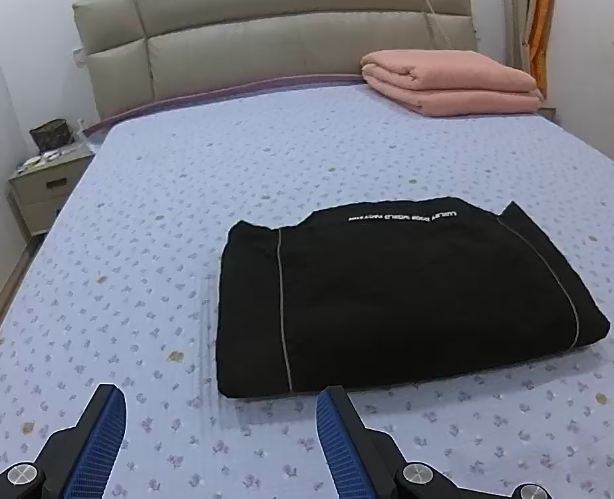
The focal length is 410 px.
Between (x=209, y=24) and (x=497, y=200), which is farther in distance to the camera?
(x=209, y=24)

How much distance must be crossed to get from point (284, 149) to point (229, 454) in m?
0.92

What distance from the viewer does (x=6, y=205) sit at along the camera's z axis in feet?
5.19

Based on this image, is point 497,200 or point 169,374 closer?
point 169,374

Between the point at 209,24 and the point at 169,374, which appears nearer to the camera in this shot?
the point at 169,374

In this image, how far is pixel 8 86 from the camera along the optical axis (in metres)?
1.66

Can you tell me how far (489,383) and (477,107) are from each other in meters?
1.24

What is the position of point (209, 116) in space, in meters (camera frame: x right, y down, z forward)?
(-0.360, -0.523, 1.499)

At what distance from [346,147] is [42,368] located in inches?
37.18

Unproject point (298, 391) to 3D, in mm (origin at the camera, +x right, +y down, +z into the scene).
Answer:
(-6, 160, 444)

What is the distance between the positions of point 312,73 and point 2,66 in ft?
5.44

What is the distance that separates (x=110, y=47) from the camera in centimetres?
152.9

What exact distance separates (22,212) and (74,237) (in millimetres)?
1196

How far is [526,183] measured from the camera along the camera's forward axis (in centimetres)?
94.8

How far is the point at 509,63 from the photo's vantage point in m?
2.17

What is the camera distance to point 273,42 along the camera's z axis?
165.9 centimetres

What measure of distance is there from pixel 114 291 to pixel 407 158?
31.91 inches

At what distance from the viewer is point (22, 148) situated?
176.5 centimetres

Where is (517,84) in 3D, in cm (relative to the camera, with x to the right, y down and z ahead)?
(89.6, -67.9, 142.2)

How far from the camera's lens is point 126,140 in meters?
1.39

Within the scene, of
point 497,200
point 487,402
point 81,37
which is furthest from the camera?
point 81,37

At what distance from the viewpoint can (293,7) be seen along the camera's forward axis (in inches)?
64.09

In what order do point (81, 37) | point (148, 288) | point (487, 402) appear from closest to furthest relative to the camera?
point (487, 402) → point (148, 288) → point (81, 37)
